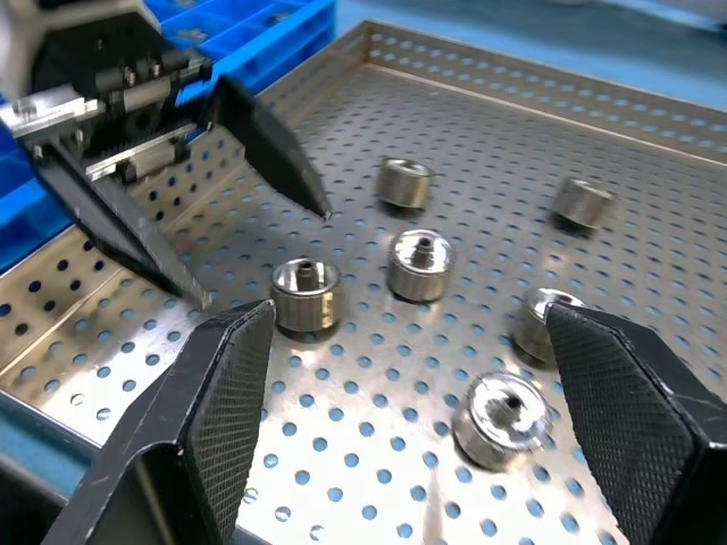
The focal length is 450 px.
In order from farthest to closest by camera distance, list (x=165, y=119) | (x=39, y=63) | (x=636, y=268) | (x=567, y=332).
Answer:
(x=636, y=268), (x=165, y=119), (x=39, y=63), (x=567, y=332)

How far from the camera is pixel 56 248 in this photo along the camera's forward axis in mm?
196

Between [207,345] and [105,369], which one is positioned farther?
[105,369]

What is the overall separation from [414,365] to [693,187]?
27.7cm

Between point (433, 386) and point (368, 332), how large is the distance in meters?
0.044

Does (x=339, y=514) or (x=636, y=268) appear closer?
(x=339, y=514)

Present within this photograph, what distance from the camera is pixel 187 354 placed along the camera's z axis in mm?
73

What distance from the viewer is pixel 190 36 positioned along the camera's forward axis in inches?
14.93

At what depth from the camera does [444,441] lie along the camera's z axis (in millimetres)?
200

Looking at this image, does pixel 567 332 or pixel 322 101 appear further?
pixel 322 101

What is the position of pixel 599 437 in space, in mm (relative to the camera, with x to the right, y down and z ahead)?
(43, 29, 79)

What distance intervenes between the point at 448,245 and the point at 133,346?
17.0 cm

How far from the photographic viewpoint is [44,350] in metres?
0.211

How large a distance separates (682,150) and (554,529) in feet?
1.118

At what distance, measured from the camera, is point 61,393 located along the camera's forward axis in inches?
7.77

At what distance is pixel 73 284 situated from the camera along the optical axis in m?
0.215

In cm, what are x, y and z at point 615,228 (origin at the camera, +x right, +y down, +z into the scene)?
(17.3, -3.1, 30.1)

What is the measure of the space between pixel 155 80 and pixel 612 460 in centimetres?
18.2

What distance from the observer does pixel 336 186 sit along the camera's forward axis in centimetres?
31.1

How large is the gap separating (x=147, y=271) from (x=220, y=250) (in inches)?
4.81

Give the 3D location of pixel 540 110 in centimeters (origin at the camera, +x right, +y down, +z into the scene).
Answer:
(16.1, -14.6, 39.5)

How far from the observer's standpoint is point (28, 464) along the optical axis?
18.1 centimetres

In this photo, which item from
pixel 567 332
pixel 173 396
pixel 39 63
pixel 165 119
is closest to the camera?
pixel 173 396
